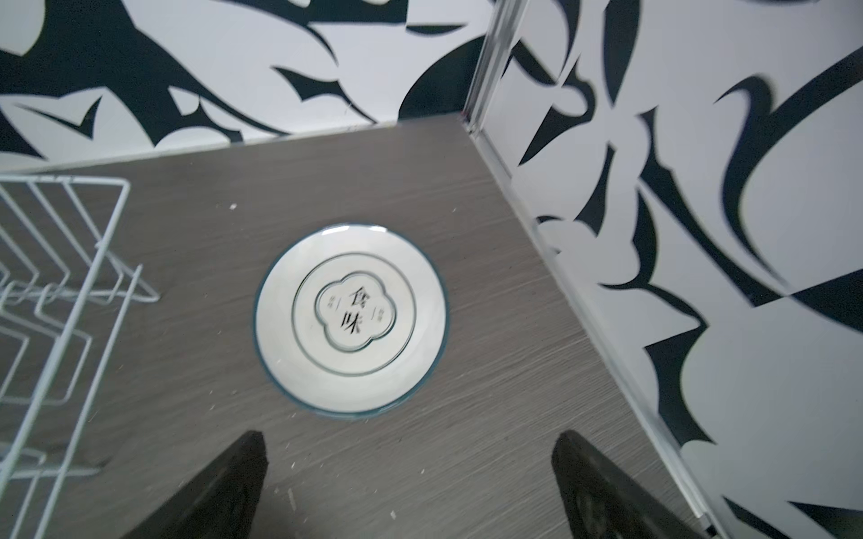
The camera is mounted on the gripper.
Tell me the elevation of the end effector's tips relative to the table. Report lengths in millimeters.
The tips are 235 mm up.
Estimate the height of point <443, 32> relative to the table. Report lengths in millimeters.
It's 116 mm up.
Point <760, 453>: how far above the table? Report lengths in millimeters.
It's 55 mm up.
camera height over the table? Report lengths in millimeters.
It's 342 mm up.
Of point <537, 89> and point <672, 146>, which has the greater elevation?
Point <672, 146> is higher.
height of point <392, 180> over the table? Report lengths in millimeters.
It's 0 mm up.
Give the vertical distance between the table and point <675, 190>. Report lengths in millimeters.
Its height is 148 mm.
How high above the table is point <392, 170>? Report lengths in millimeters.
Its height is 0 mm.
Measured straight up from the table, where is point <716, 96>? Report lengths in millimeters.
It's 219 mm up.
